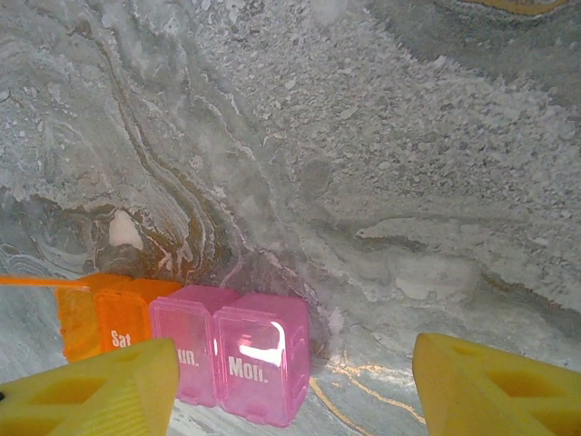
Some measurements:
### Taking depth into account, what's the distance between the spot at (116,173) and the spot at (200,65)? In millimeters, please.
About 64 mm.

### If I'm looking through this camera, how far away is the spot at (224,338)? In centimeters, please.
About 11.9 cm.

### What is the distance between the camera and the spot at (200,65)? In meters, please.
About 0.134 m.

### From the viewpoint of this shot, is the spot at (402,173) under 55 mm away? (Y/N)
N.

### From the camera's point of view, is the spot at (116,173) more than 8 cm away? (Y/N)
Y.

